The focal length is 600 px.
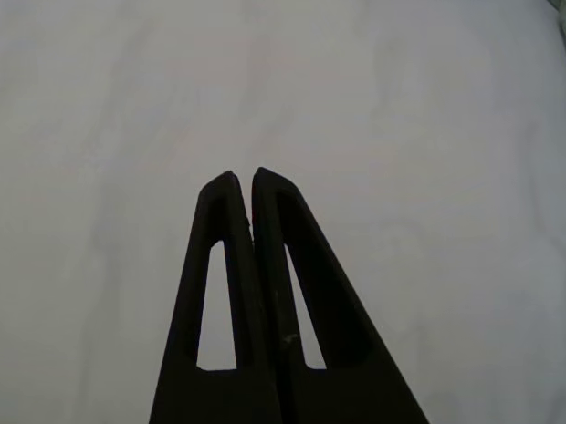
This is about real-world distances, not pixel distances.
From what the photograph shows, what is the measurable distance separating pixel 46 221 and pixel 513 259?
211 mm

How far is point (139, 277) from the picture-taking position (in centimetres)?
26.2

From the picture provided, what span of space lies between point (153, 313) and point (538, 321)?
159mm

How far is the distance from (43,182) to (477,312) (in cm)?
20.7

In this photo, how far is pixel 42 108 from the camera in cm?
30.2

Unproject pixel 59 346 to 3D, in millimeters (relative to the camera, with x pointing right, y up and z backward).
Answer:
(-98, -59, -248)

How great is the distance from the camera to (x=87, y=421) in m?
0.237

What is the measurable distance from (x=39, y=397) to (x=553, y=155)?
0.831 feet

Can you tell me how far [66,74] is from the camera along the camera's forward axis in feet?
1.029

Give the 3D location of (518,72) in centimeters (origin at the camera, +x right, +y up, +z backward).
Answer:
(11.6, 7.0, -31.7)

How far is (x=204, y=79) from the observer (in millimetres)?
313

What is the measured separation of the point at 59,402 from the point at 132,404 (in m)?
0.032

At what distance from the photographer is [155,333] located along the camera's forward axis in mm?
252

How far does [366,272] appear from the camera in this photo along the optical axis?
26.4cm

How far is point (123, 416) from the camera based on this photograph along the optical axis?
0.783 feet

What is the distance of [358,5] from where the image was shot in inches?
13.50

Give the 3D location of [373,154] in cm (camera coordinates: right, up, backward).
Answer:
(4.2, 2.7, -29.2)

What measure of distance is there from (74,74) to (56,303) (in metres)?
0.132
